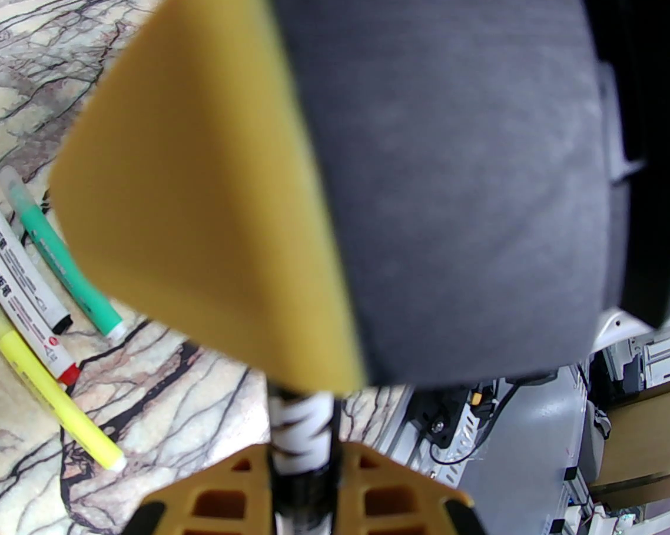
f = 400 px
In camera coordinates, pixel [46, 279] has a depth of seven inches.
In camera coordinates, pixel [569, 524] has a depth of twenty inches.
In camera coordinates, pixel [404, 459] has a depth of thirteen inches.
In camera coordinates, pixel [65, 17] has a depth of nine inches.
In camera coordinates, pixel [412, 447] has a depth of thirteen inches.
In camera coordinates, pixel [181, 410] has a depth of eight inches.
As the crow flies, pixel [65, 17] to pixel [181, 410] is fourteen inches.
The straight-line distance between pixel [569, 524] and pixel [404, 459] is twenty-one inches.
